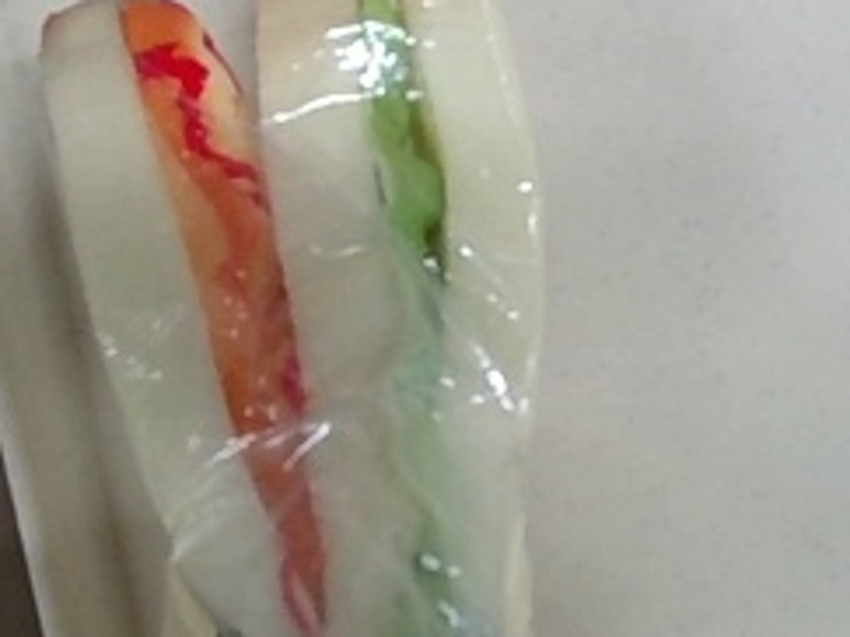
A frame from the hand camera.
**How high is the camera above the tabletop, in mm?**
203

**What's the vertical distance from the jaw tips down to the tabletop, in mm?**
50

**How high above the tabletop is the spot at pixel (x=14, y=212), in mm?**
0

